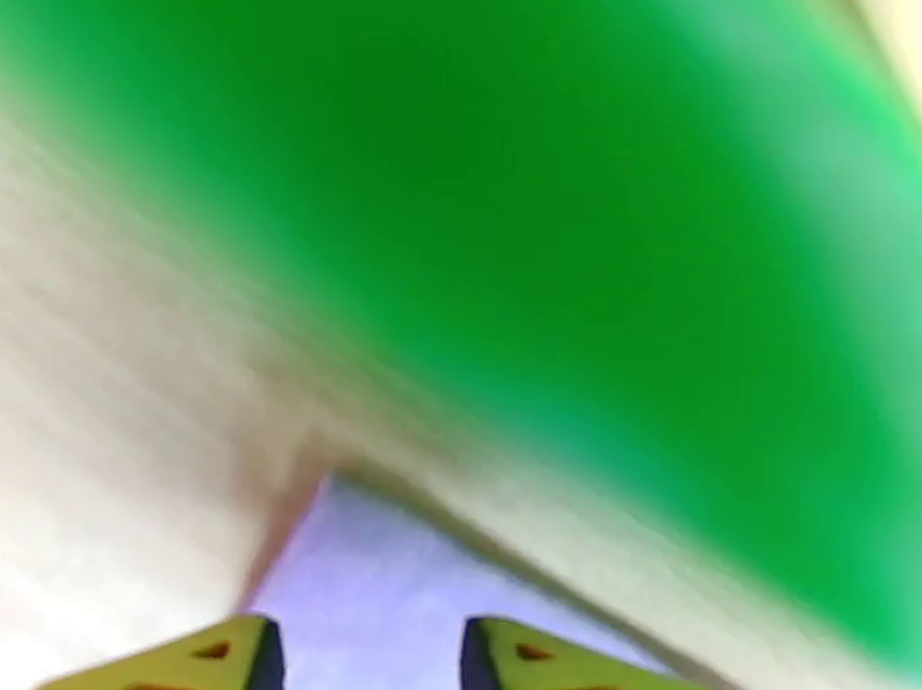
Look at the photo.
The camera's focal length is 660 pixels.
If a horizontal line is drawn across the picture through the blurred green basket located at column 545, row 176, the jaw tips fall below it.
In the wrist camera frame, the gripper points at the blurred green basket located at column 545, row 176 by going up.
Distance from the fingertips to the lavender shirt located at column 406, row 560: 0.023 meters.
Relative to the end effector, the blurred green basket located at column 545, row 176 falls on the right.
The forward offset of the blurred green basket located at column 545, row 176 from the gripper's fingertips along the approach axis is 0.050 meters.
